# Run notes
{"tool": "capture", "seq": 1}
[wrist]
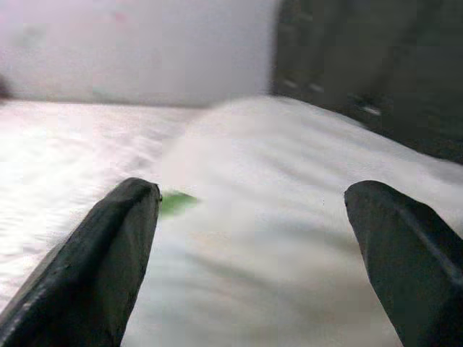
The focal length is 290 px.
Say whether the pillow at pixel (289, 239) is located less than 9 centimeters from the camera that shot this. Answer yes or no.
No
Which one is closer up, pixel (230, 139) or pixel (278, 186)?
pixel (278, 186)
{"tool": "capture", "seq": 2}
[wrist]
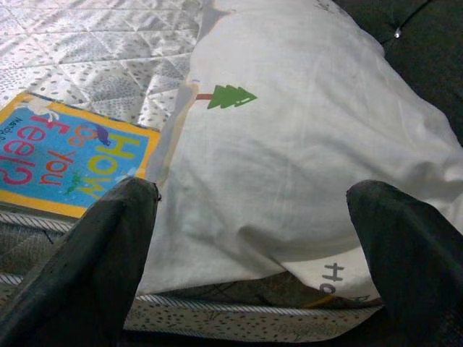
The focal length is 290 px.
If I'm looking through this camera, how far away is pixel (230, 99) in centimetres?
29.1
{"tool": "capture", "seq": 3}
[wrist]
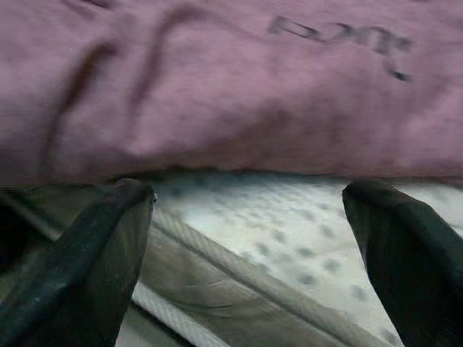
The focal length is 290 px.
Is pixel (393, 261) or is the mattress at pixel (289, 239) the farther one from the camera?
mattress at pixel (289, 239)
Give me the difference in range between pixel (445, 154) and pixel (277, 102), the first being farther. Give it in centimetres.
3.5
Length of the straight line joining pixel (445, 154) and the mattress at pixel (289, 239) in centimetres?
10.7
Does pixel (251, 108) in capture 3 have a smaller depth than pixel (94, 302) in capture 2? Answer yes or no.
No
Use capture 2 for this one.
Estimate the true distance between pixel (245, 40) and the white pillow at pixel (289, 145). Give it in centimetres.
16.9
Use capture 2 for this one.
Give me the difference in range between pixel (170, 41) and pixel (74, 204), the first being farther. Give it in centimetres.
32.0
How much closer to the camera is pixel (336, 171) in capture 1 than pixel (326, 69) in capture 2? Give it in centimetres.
10.7
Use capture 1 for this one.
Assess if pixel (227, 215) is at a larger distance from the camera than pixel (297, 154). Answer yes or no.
No
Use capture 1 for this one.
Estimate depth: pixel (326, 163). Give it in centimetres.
21.3
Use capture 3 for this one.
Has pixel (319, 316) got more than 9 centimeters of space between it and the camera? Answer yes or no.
Yes
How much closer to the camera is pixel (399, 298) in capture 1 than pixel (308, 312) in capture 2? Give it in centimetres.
28.7
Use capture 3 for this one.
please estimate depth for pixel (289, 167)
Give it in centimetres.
17.1
